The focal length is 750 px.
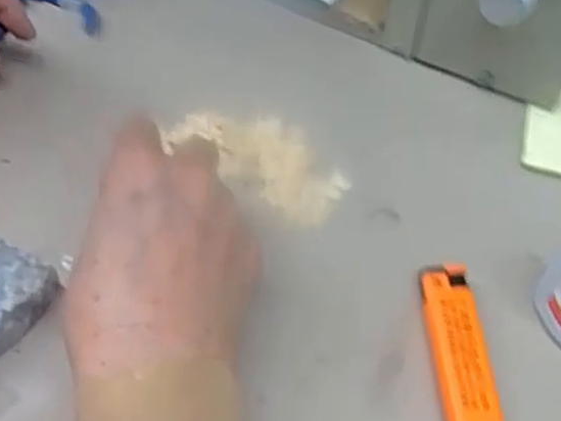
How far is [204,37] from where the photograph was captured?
463 mm

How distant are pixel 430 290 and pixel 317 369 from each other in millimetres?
64

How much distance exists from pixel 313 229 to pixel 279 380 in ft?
0.27

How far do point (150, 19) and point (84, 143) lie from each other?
11.8cm

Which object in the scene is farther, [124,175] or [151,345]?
[124,175]

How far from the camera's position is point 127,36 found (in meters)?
0.46

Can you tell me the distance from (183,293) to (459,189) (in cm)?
17.7

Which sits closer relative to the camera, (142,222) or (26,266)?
(142,222)

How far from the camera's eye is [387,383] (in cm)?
32.8

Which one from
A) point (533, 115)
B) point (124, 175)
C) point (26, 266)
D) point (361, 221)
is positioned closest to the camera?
point (124, 175)

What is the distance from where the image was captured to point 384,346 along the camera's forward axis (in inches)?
13.30

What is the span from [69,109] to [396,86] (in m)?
0.18

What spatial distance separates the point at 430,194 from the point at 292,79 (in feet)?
0.36

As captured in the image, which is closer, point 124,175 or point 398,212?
point 124,175

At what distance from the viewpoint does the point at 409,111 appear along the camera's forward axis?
0.42 m

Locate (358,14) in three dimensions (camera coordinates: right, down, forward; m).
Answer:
(0.046, -0.115, 0.445)

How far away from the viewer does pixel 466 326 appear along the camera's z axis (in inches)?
13.08

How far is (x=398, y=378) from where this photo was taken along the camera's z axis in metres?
0.33

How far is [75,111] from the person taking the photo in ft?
1.34

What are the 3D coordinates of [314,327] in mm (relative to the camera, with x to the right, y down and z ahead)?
(16, 54, 343)

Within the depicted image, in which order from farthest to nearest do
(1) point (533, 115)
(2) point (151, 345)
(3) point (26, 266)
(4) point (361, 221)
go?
(1) point (533, 115)
(4) point (361, 221)
(3) point (26, 266)
(2) point (151, 345)

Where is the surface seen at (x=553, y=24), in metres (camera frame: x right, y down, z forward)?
(0.140, -0.096, 0.380)

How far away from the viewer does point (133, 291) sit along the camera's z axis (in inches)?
10.64
